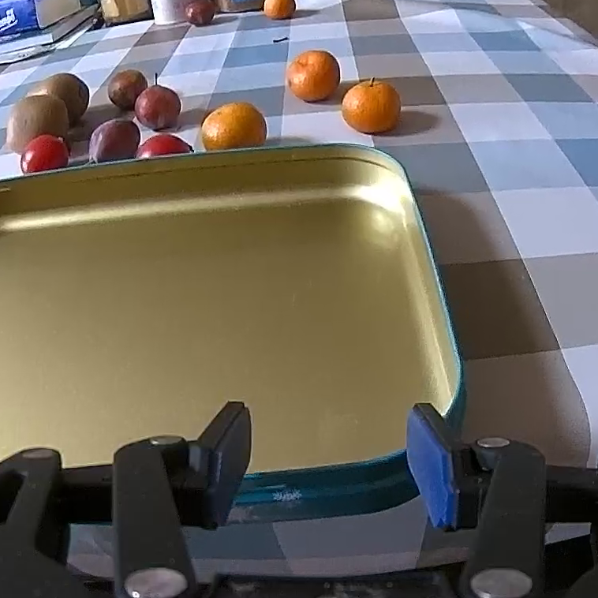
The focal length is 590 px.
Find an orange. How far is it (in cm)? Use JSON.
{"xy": [315, 69], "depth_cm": 43.7}
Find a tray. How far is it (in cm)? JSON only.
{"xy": [82, 312], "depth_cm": 28.0}
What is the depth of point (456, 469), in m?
0.093
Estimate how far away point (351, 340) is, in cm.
25.6
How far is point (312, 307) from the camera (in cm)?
27.4
